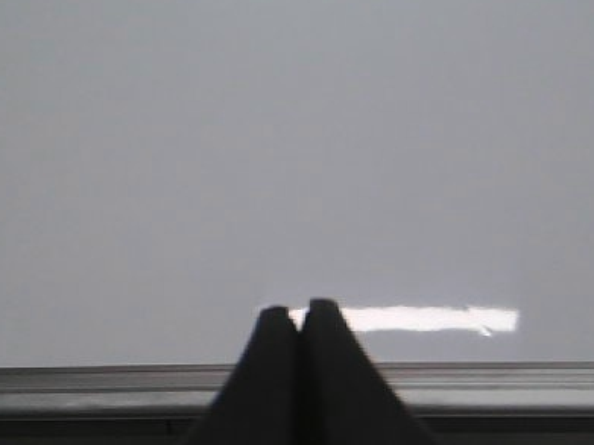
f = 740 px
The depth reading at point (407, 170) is 32.9 cm.
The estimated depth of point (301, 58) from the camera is 34.0 cm.
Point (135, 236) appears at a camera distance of 33.7 cm.
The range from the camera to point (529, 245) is 32.0 cm.
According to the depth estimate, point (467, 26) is 33.4 cm from the camera.
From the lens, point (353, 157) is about 33.2 cm away.
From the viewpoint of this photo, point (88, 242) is 33.9 cm away.
